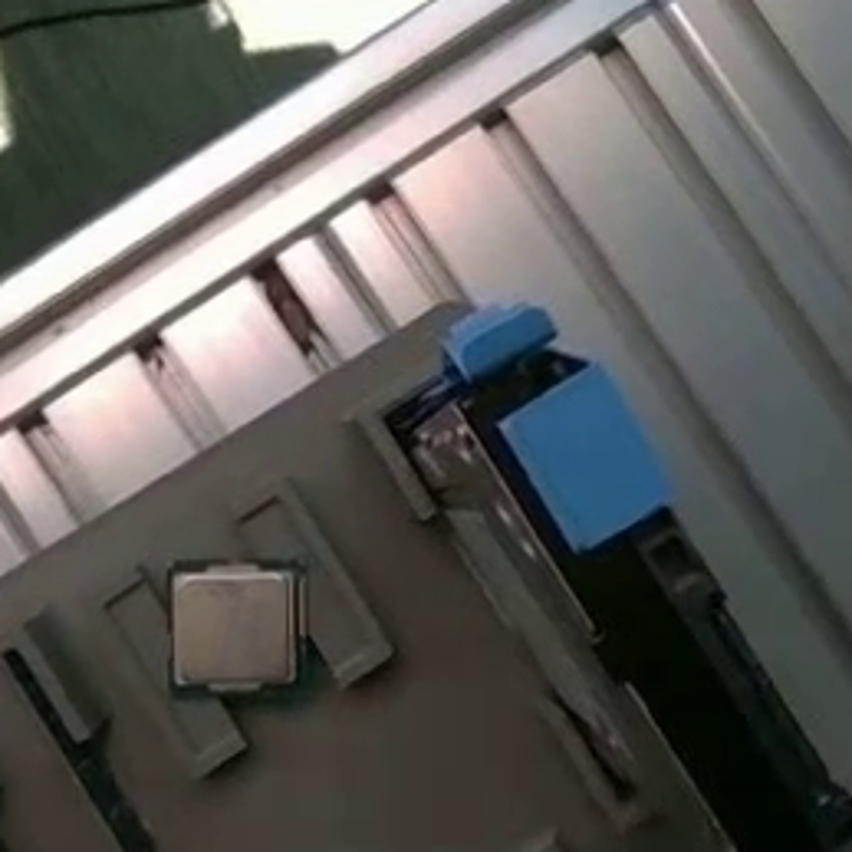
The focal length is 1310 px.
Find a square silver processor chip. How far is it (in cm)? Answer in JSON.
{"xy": [235, 613], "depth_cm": 35.1}
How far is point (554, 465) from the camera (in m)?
0.215
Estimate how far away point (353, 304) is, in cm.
37.6
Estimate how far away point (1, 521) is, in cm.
37.2
